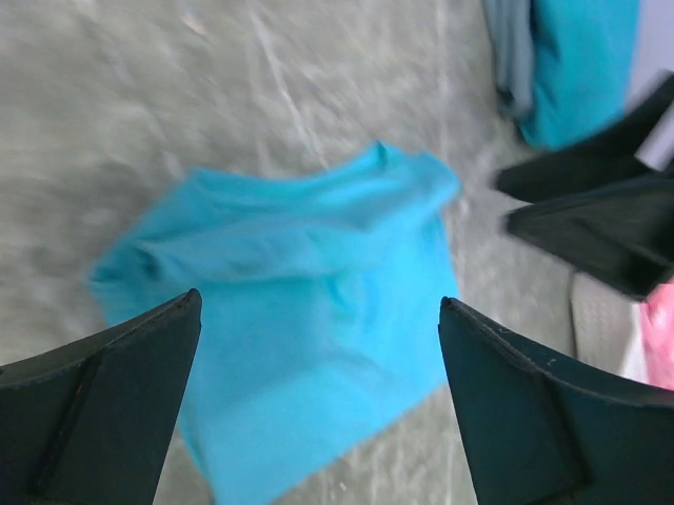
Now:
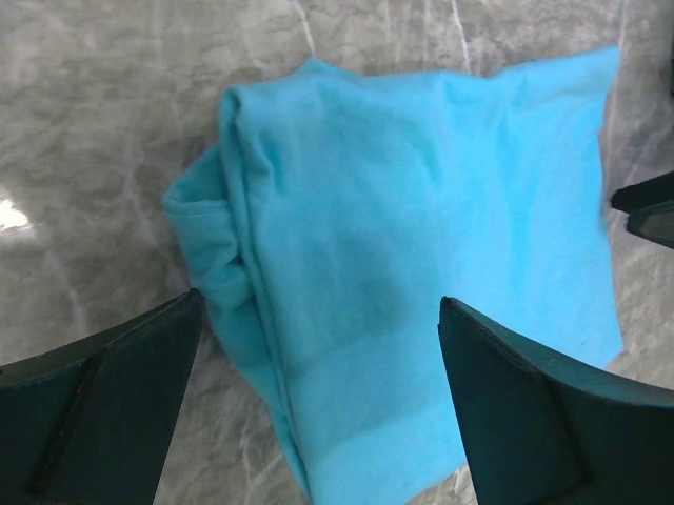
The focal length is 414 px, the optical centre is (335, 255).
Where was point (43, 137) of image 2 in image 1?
out of view
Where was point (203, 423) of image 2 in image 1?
hidden
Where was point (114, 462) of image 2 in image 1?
on the gripper
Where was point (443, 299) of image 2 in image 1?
on the gripper
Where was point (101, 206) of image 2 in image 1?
[0, 281]
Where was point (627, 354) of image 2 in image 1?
hidden
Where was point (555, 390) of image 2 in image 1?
on the gripper
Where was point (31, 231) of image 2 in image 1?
out of view
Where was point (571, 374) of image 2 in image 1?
on the gripper
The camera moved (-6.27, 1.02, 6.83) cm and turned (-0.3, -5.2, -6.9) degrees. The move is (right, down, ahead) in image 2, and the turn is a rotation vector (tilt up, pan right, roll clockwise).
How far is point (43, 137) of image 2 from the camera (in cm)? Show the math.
In image 1: out of view, so can't triangulate
Estimated depth ≈ 13.5 cm
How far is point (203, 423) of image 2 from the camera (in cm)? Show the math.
In image 1: hidden, so can't triangulate
Estimated depth ≈ 17.3 cm
